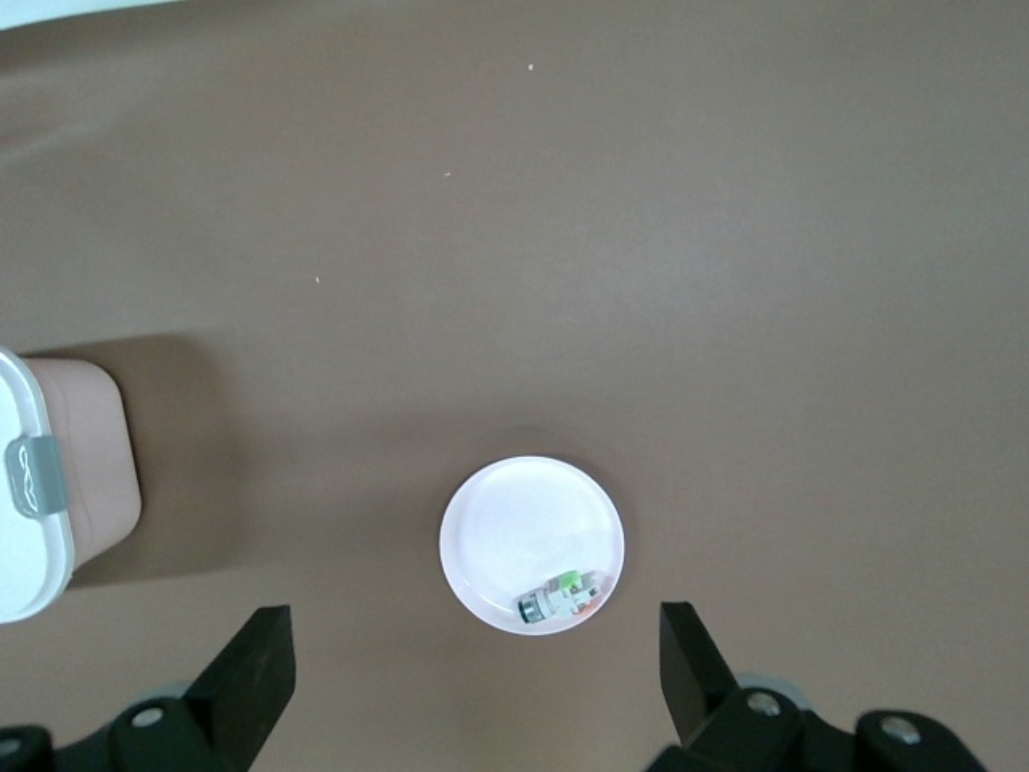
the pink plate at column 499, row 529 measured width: 18.5 centimetres
